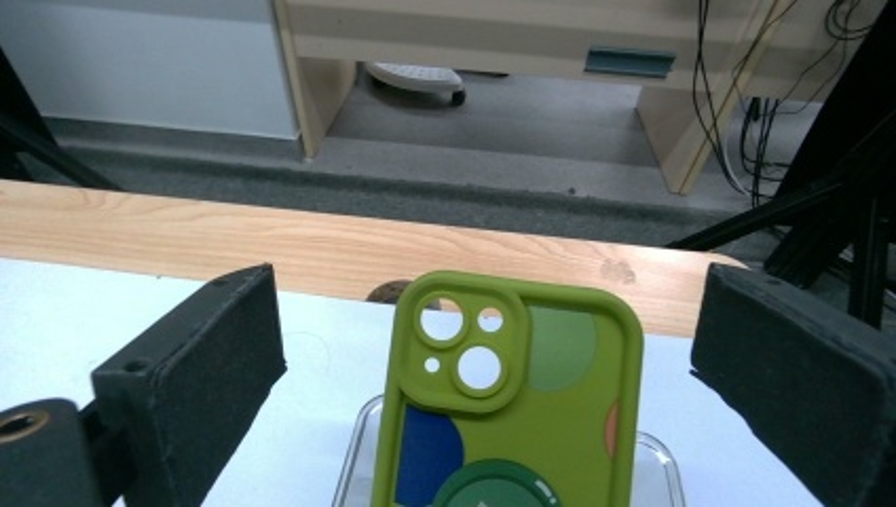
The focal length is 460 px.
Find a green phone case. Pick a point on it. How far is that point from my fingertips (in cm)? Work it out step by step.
Where the fingertips would meet: pixel (483, 279), depth ≈ 11.2 cm
Green phone case: pixel (508, 408), depth ≈ 14.1 cm
Forward = object depth − fingertip depth = 14.1 − 11.2 = 2.9 cm
Right of the fingertips ≈ 1.0 cm
Down from the fingertips ≈ 4.2 cm
Straight-line distance = √(forward² + right² + down²) = √(2.9² + 1.0² + 4.2²) = 5.2 cm
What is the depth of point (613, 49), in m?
1.15
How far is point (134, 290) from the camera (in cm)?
27.2
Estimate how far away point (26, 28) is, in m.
1.26
